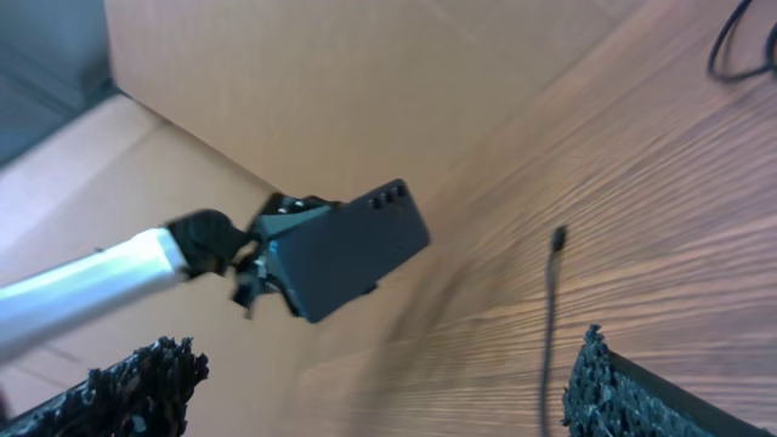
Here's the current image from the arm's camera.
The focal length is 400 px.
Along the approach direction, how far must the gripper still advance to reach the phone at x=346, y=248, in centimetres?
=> 22.9
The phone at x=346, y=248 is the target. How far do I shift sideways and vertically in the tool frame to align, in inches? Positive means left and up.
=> (1.4, -3.8)
